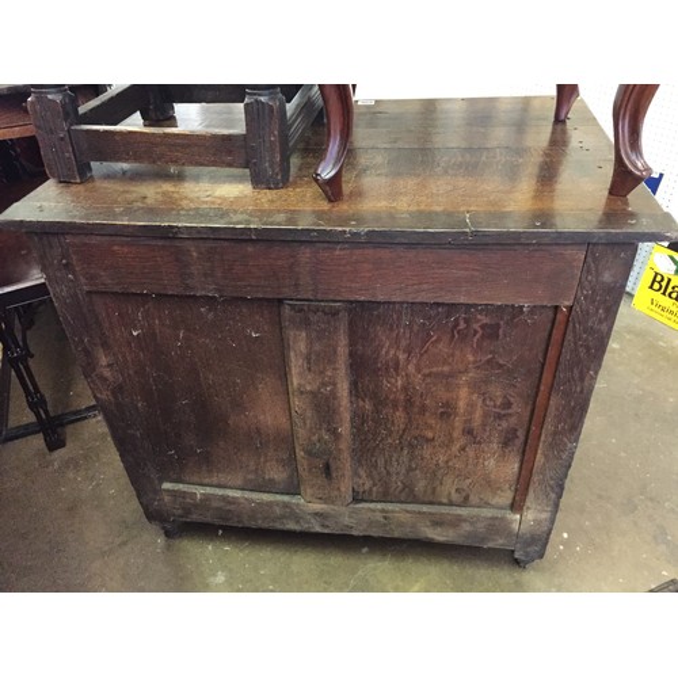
Determine whether the horizontal wooden rail at column 342, row 515 or the wooden plank at column 332, row 269 is closer to the camera. the wooden plank
Need the dark oak timber at column 572, row 391's length. roughly 0.63 m
Tell me the distance between the dark oak timber at column 572, row 391 and the horizontal wooden rail at column 342, row 515. roughly 0.63 m
From the image, estimate how long the wooden plank at column 332, row 269 really is. roughly 0.91 m
